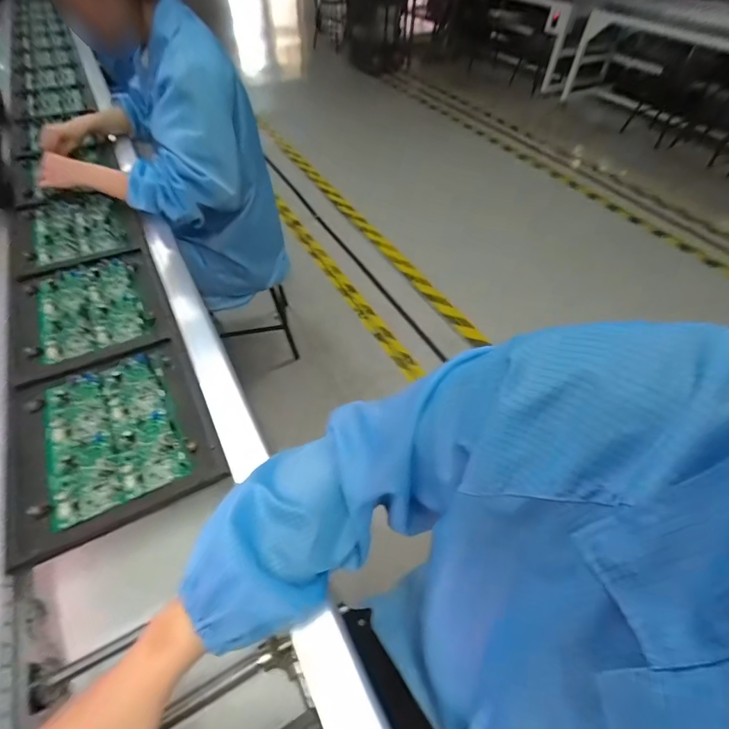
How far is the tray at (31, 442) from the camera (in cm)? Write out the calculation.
Endpoints: (7, 536), (224, 457)
Physical size ~ 30.4 cm
Size in the image = sqrt((224 - 7)**2 + (536 - 457)**2) = 231 px
Focal length ~ 400 px
Distance from the camera = focal length * physical size / size in the image = 400 * 30.4 / 231 = 52.6 cm
